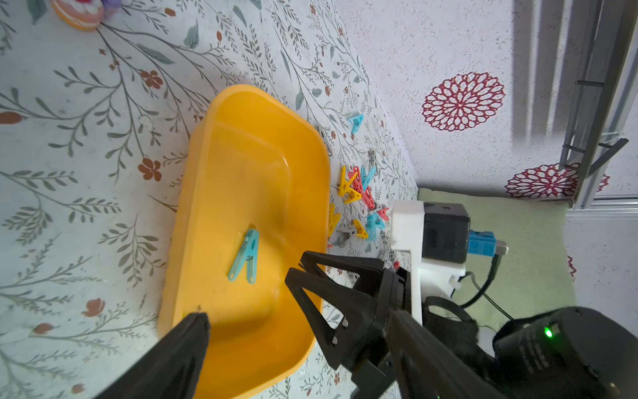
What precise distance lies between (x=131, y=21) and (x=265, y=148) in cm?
15.8

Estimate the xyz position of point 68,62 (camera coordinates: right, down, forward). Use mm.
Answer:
(-171, -93, 162)

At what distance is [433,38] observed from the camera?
479 millimetres

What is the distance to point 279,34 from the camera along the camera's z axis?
1.078 ft

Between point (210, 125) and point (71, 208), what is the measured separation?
0.368ft

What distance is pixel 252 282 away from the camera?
252 millimetres

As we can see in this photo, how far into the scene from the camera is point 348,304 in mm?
169

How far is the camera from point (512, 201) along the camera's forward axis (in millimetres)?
699

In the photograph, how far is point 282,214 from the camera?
29.5 centimetres

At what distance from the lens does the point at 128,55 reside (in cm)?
18.9

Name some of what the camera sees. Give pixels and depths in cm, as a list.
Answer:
- yellow storage box [249,166]: 25.6 cm

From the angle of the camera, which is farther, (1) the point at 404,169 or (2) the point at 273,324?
(1) the point at 404,169

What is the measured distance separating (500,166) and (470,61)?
1.195 ft

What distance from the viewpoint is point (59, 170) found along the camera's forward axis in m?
0.156

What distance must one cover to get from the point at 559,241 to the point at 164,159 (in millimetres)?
947

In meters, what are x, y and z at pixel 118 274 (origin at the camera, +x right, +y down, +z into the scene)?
(-0.145, 0.057, 0.176)

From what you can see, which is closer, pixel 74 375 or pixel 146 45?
pixel 74 375

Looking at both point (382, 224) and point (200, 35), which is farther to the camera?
point (382, 224)
